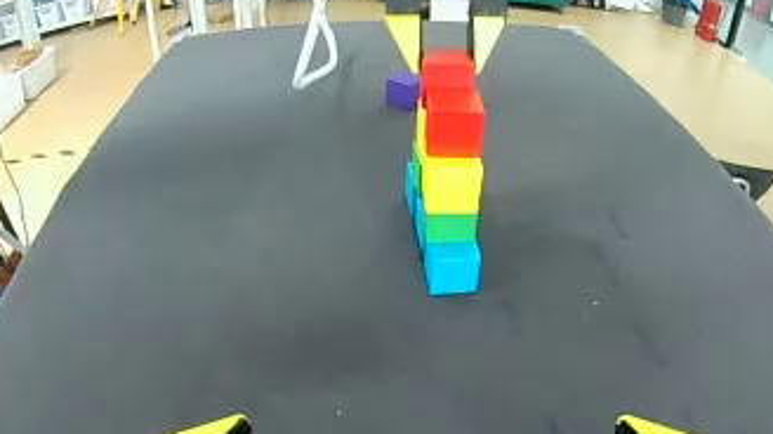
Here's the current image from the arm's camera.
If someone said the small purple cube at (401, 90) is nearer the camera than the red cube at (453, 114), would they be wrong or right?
Wrong.
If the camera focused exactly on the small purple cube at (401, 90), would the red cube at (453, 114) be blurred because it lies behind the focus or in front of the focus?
In front of the focus.
